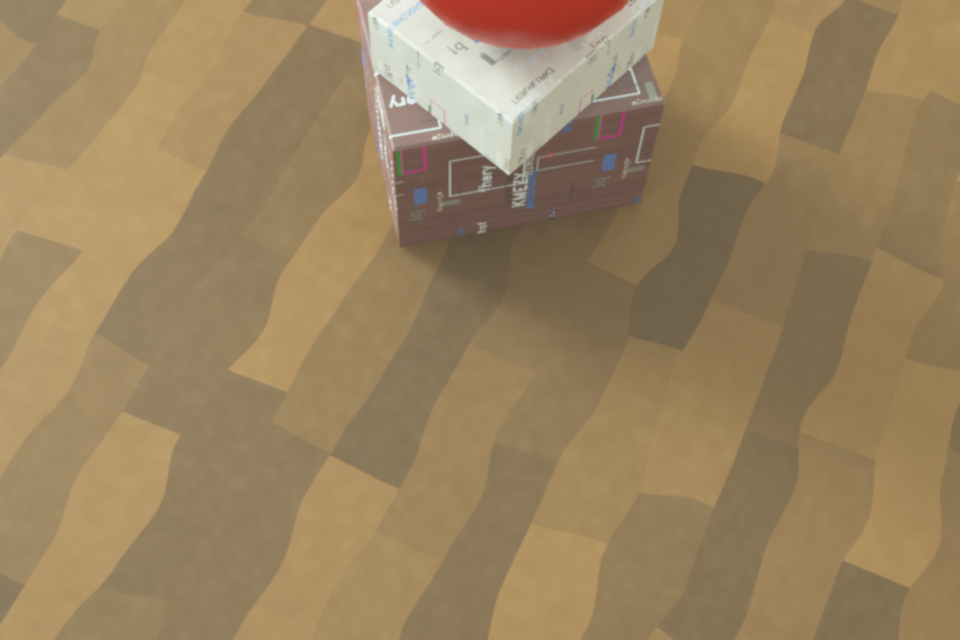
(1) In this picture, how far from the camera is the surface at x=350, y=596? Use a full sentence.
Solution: In camera coordinates, the surface at x=350, y=596 has a depth of 14.7 in.
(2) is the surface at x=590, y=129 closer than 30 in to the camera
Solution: Yes
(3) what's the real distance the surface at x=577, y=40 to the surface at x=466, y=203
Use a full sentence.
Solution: A straight line from the surface at x=577, y=40 to the surface at x=466, y=203 would be 2.9 in long.
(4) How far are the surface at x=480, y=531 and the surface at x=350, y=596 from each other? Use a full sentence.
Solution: The vector from the surface at x=480, y=531 to the surface at x=350, y=596 has a length of 1.7 in.
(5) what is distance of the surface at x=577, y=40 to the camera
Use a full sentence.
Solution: The camera's distance to the surface at x=577, y=40 comes out to 14.3 in.
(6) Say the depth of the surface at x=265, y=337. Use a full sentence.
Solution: The camera is separated from the surface at x=265, y=337 by 16.2 in.
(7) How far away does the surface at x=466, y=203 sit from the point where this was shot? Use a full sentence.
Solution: From where the picture was taken, the surface at x=466, y=203 is about 16.3 in away.
